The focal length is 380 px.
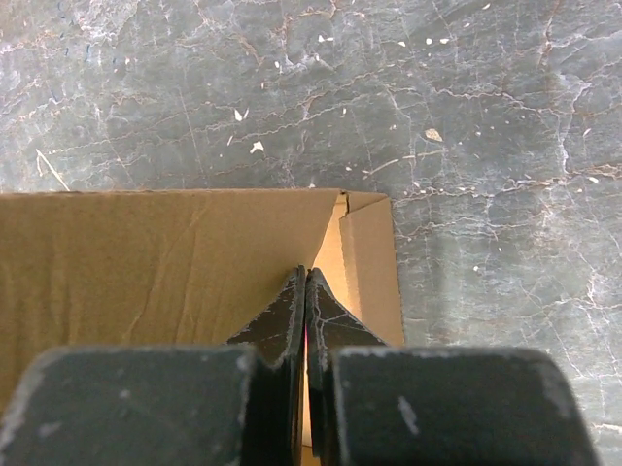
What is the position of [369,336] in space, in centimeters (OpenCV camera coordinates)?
(1.3, 2.3, 8.4)

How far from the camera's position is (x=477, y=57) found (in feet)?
0.600

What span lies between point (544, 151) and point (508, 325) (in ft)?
0.299

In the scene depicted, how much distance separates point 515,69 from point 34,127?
0.402m

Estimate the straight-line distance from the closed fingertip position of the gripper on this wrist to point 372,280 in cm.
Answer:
5.6

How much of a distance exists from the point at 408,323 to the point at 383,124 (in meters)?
0.117

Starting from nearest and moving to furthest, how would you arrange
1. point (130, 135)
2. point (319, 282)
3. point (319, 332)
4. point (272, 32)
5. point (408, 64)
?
point (319, 332) → point (319, 282) → point (408, 64) → point (272, 32) → point (130, 135)

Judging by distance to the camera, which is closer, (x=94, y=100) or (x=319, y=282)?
(x=319, y=282)

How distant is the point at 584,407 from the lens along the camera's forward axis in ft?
0.632

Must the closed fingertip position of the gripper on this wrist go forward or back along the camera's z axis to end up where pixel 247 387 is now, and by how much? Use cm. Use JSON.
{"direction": "back", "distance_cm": 11.7}

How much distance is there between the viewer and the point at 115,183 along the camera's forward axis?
1.050 feet

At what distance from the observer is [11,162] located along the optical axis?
1.268 ft

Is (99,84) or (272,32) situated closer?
(272,32)

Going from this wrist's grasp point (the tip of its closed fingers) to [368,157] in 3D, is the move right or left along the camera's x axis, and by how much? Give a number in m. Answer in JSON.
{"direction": "right", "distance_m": 0.035}

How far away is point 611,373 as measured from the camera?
18.4cm

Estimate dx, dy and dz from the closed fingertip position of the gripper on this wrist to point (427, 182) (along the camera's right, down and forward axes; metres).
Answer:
(0.065, -0.045, 0.056)

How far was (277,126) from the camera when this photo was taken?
0.240 metres

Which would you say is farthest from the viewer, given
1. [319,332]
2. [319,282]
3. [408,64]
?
[408,64]

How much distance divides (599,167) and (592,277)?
52mm

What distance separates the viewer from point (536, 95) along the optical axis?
17.5 centimetres

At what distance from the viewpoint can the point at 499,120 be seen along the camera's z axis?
0.184 m

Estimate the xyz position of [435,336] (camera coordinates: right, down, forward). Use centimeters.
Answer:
(7.3, 6.0, 22.1)

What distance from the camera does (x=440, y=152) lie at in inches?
7.85

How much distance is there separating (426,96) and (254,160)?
0.115m

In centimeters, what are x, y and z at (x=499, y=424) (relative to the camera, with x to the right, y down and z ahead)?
(1.5, 1.5, 3.0)

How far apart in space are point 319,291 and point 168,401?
84mm

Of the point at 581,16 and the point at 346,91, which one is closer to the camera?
the point at 581,16
